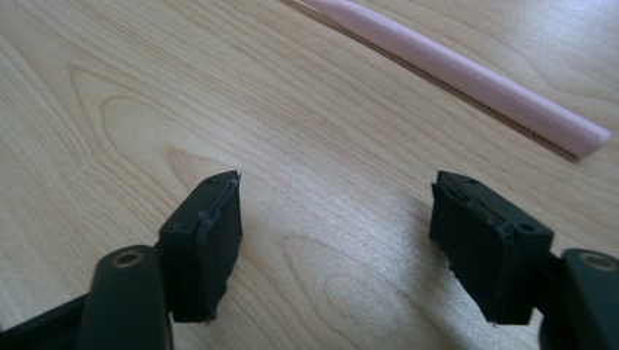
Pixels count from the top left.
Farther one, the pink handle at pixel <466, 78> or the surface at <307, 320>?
Looks like the pink handle at pixel <466, 78>.
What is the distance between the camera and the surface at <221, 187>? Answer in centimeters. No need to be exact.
Depth: 8 cm.
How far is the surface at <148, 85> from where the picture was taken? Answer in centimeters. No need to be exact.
Its depth is about 14 cm.
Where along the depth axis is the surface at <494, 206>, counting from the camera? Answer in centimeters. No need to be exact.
I'd say 7 cm.
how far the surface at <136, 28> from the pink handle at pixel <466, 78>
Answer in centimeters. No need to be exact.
Estimated: 16 cm.
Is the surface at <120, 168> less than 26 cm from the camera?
Yep
